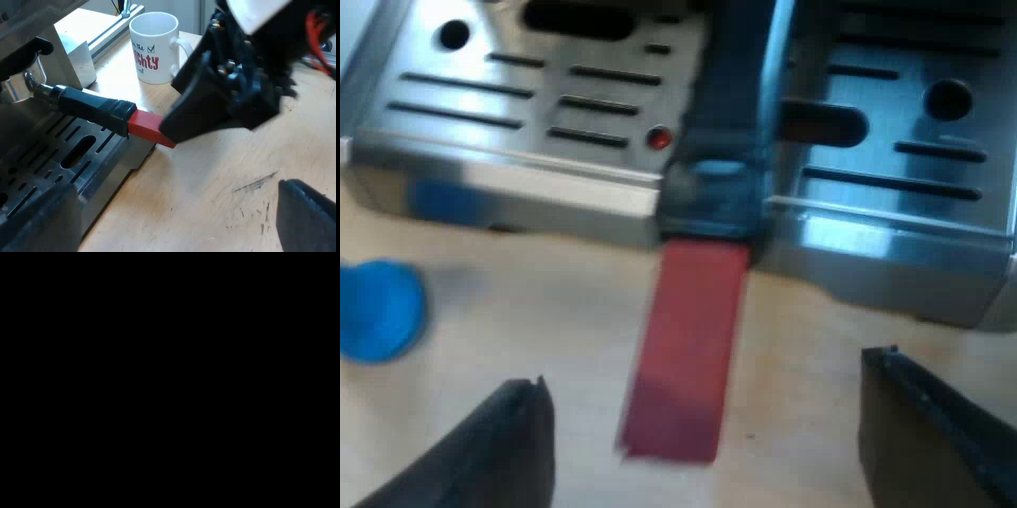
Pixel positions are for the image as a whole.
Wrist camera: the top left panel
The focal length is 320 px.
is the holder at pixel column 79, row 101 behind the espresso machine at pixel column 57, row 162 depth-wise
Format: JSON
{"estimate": false}
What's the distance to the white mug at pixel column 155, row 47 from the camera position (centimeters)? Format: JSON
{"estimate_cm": 50.8}
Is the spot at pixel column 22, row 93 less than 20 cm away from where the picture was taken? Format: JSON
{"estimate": false}
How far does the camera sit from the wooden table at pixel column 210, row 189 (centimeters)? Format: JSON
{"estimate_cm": 40.7}
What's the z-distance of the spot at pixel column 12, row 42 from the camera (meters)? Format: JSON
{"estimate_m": 0.221}
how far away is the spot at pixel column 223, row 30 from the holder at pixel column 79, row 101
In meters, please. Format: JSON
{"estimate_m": 0.148}
